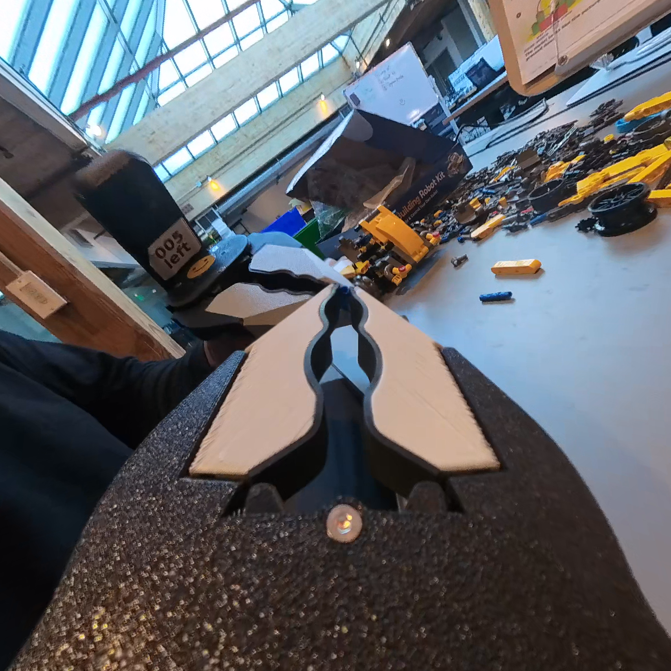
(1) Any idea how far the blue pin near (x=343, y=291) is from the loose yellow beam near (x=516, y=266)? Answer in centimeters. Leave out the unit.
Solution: 16.5
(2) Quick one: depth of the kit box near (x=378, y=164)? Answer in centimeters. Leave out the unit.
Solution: 62.7
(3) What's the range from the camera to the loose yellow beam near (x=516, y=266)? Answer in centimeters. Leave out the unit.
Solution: 23.0
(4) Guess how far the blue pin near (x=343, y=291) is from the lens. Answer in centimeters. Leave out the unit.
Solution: 13.8
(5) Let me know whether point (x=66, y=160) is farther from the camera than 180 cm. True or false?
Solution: True
